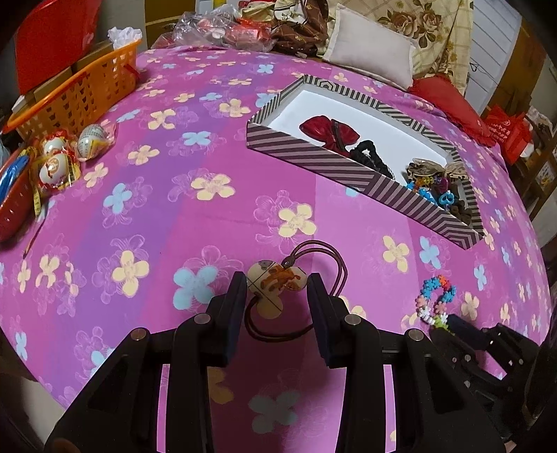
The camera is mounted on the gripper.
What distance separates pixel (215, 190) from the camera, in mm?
206 millimeters.
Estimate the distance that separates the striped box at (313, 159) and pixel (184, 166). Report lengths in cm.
14.2 centimeters.
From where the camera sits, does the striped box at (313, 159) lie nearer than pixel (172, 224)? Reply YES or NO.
NO.
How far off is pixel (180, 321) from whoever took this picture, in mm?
139 millimeters.
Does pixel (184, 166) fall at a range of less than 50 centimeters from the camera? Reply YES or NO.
YES.
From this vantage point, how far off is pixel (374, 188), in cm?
21.5 centimeters.
